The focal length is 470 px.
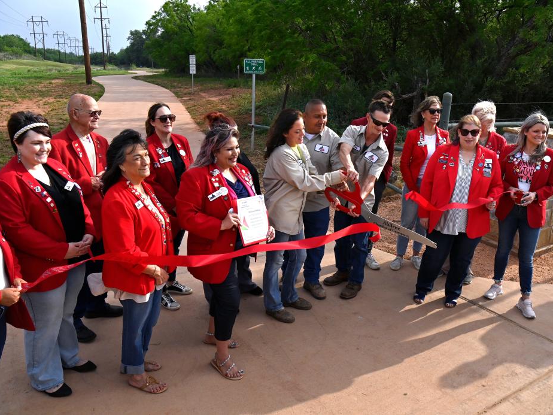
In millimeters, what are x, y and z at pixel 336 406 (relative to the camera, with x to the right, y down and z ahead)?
(407, 1363, 3191)

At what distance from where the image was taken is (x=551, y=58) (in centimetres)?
1037

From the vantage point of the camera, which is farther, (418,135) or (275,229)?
(418,135)

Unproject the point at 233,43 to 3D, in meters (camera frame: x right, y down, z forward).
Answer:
(-1.90, -7.29, 20.75)

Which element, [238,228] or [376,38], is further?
[376,38]

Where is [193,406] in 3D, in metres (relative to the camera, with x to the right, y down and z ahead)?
(-0.56, 1.33, 3.13)

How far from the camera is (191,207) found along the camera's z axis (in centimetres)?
326

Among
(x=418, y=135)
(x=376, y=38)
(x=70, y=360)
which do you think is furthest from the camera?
(x=376, y=38)

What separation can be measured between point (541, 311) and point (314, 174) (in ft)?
8.65

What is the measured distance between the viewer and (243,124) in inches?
621

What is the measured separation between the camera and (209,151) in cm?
331

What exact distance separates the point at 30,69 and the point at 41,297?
54.2 metres

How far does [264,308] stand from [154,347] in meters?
1.11

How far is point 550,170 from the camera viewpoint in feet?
14.3

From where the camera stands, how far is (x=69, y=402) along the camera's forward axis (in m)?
3.13

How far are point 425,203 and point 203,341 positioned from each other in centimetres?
237

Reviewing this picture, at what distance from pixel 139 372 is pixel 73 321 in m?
0.94

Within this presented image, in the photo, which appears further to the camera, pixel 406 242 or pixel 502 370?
pixel 406 242

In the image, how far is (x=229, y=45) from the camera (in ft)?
88.7

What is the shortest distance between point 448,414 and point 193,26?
142 feet

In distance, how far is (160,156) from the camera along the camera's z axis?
4051 millimetres

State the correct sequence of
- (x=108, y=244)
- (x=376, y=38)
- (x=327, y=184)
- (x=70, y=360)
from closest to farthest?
(x=108, y=244), (x=70, y=360), (x=327, y=184), (x=376, y=38)

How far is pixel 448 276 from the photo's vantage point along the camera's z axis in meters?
4.63
